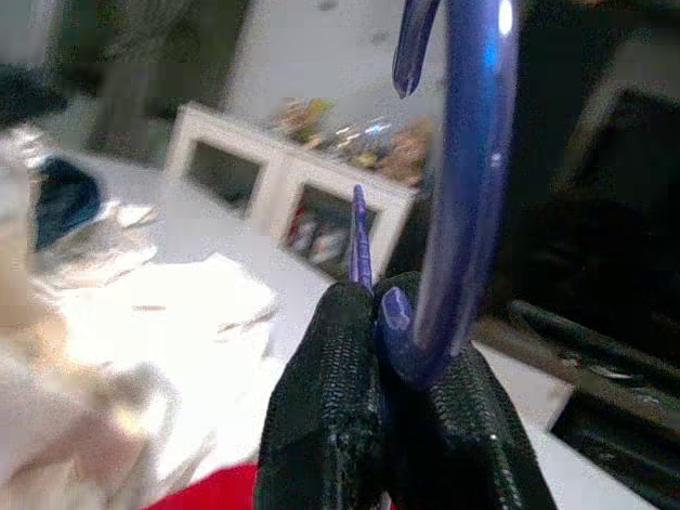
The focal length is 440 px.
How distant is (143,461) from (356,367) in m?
0.236

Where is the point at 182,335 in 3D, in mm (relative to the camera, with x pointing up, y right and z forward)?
(-70, -139, 385)

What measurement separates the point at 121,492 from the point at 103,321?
0.495 ft

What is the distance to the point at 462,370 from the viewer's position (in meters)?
0.063

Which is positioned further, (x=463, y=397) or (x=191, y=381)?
(x=191, y=381)

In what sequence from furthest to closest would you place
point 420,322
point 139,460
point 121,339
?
point 121,339
point 139,460
point 420,322

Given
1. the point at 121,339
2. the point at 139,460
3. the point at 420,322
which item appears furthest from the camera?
the point at 121,339

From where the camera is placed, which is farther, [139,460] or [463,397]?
[139,460]

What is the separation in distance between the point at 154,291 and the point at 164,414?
17.0 cm

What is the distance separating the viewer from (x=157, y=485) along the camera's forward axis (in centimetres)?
24.0

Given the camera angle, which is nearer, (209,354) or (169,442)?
(169,442)

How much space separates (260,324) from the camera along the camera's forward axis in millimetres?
506

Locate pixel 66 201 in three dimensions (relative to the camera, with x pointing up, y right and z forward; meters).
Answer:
(0.058, -0.295, 0.466)

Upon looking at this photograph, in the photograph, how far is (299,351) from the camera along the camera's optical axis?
0.230 feet

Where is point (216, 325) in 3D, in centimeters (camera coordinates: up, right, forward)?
(-6.9, -12.2, 43.0)

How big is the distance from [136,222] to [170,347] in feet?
1.300

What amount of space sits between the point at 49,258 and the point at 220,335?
190mm

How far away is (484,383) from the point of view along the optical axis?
62mm

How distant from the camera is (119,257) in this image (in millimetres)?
471

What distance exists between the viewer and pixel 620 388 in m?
1.162

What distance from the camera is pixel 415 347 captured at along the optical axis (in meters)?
0.058

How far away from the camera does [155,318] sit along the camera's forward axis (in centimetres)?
39.0

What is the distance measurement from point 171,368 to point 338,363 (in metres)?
0.304
